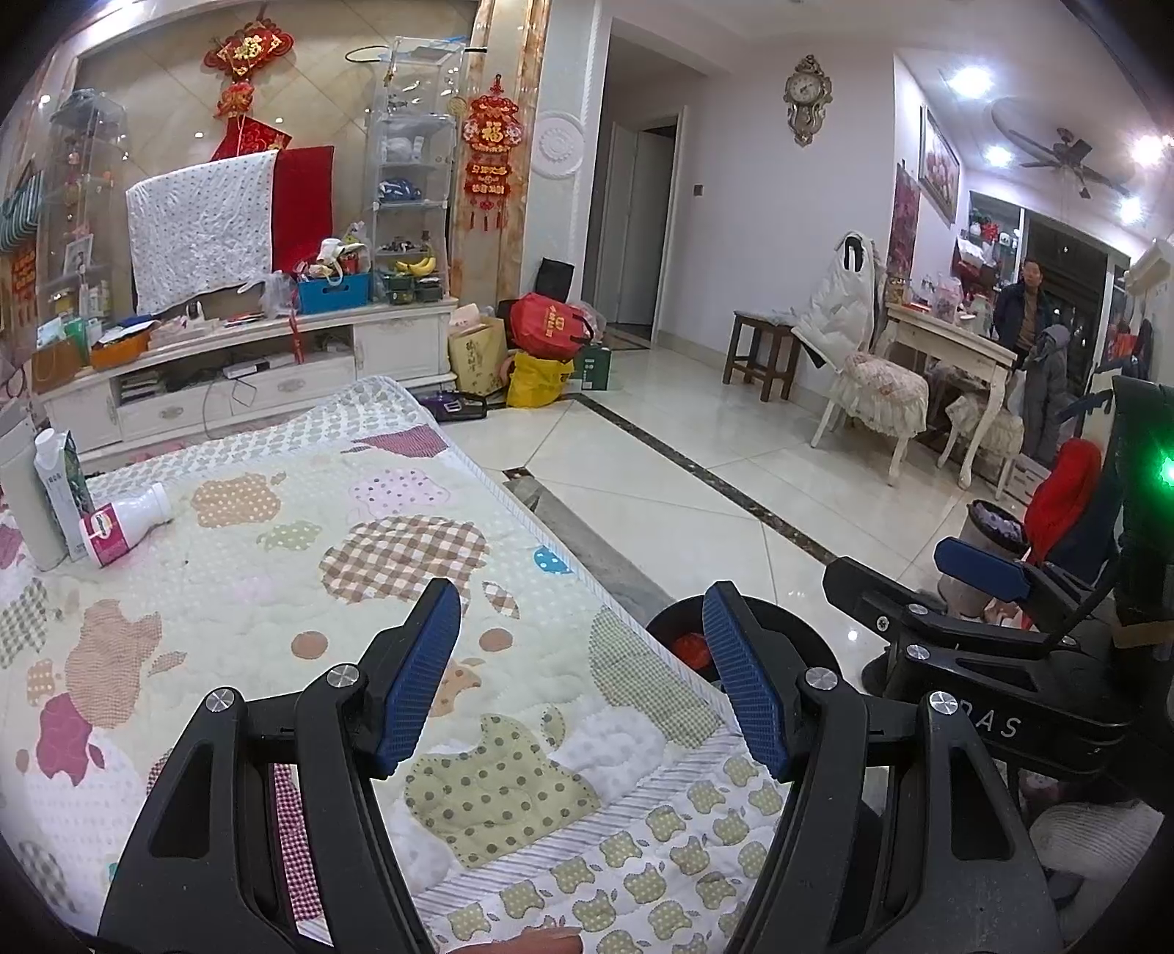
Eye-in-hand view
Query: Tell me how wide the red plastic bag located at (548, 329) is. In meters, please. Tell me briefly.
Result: Looks like 0.37 meters.
